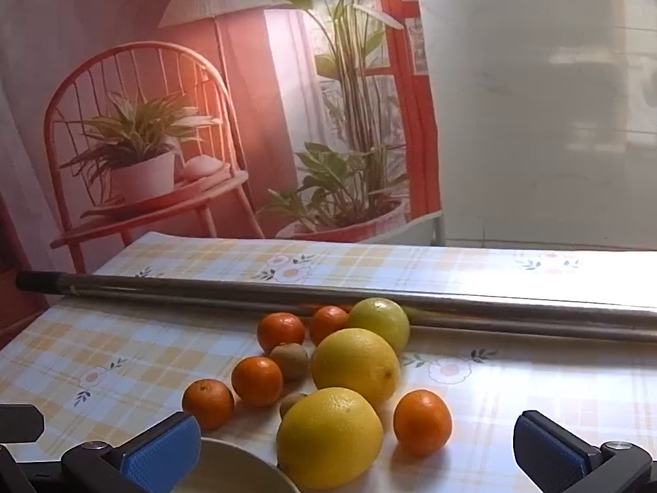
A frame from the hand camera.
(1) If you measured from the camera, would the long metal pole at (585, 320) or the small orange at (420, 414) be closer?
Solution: small orange
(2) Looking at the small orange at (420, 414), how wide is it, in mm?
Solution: 35
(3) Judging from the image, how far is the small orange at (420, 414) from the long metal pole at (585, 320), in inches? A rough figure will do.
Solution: 6
